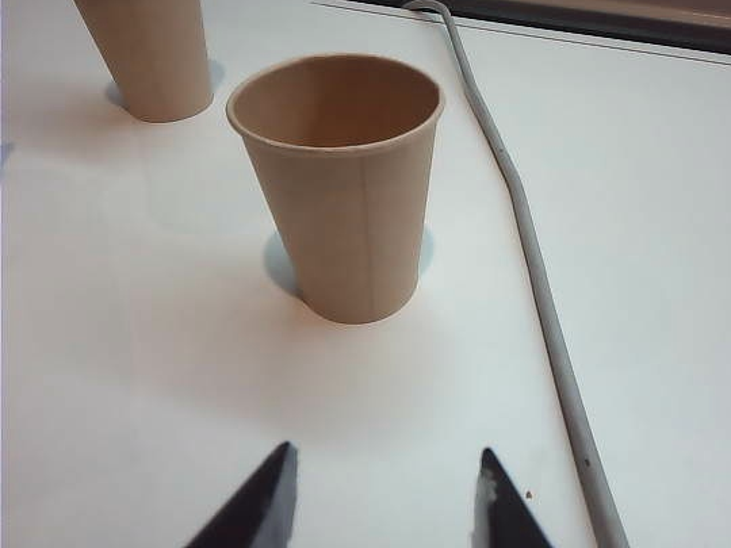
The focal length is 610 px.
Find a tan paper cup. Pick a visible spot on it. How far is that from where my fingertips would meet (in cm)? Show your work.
Where the fingertips would meet: pixel (383, 460), depth ≈ 9.6 cm
Tan paper cup: pixel (345, 188), depth ≈ 20.6 cm
Ahead = object depth − fingertip depth = 20.6 − 9.6 = 11.0 cm
Right of the fingertips ≈ -2.3 cm
Down from the fingertips ≈ -4.8 cm
Straight-line distance = √(ahead² + right² + down²) = √(11.0² + (-2.3)² + (-4.8)²) = 12.2 cm
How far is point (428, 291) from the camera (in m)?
0.274
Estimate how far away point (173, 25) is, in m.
0.357
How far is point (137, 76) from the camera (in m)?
0.369
